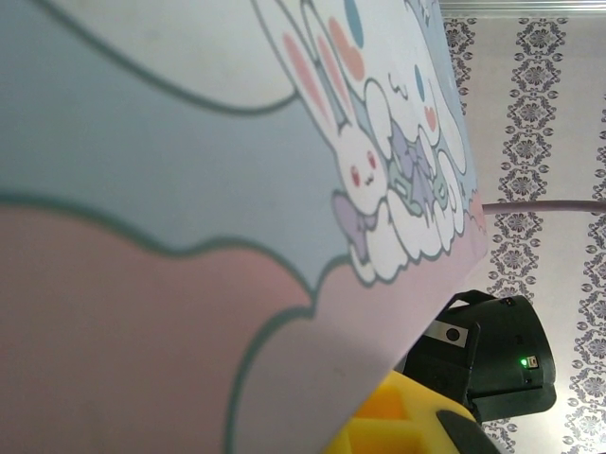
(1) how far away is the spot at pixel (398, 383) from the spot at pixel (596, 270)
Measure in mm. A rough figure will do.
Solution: 667 mm
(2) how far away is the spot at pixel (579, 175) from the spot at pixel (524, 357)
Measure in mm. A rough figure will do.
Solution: 501 mm
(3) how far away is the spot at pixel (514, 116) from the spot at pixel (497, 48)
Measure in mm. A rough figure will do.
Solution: 118 mm
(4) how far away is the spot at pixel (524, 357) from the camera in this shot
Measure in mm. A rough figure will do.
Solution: 217 mm
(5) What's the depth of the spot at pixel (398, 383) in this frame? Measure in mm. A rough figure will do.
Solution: 70 mm
